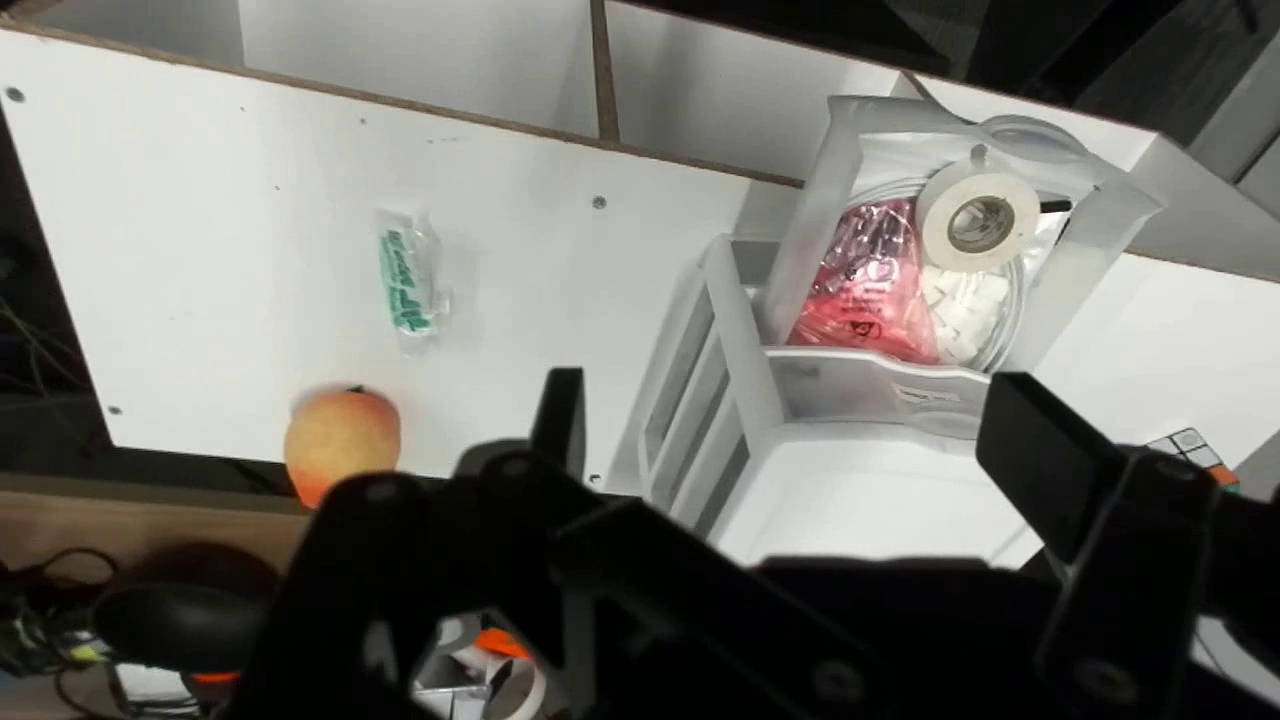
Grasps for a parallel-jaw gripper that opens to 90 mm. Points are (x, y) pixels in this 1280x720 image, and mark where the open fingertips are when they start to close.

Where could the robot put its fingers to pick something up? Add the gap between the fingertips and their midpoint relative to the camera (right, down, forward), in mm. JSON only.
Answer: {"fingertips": [[366, 279], [445, 269]], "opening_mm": 48, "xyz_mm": [-144, -54, 444]}

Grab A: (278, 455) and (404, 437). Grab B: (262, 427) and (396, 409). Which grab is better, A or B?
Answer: A

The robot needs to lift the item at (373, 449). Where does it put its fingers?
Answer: [[271, 448], [405, 436]]

